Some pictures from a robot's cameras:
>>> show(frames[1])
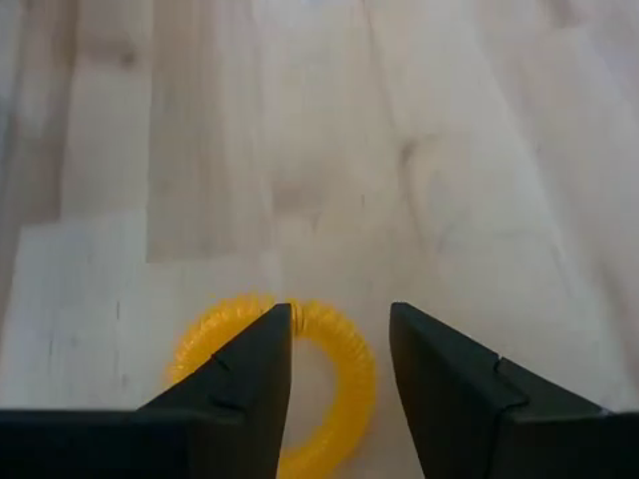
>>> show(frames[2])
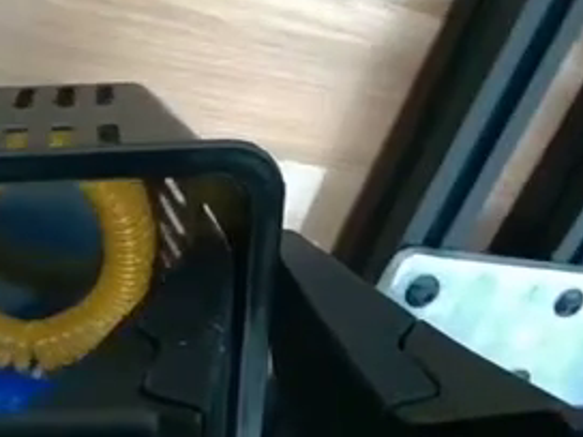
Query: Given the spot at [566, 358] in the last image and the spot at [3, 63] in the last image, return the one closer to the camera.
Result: the spot at [3, 63] in the last image
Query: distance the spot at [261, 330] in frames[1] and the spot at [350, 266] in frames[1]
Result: 54 millimetres
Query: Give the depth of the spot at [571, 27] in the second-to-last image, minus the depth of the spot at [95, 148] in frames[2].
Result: 93 millimetres
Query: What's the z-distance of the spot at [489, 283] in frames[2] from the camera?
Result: 193 millimetres
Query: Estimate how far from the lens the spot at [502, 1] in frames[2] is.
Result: 158 millimetres
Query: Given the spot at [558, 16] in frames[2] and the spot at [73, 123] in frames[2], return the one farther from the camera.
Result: the spot at [558, 16] in frames[2]
